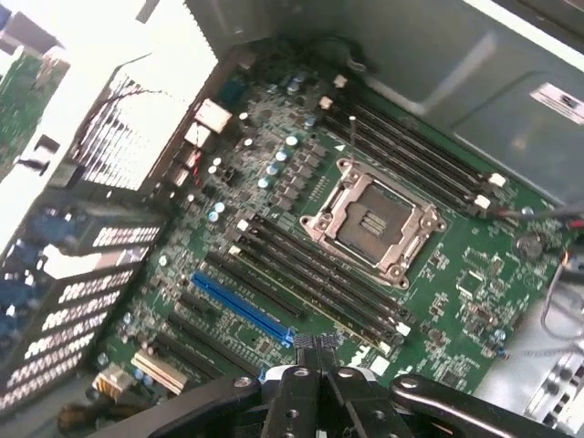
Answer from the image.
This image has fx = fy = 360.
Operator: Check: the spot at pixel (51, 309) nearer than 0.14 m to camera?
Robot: no
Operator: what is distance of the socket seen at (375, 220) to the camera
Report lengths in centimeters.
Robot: approximately 30 cm
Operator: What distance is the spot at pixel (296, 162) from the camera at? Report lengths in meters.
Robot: approximately 0.30 m
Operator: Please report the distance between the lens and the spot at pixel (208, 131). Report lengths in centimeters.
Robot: approximately 28 cm
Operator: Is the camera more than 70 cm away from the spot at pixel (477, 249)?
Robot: no
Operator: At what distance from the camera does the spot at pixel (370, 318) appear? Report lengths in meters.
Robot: approximately 0.29 m
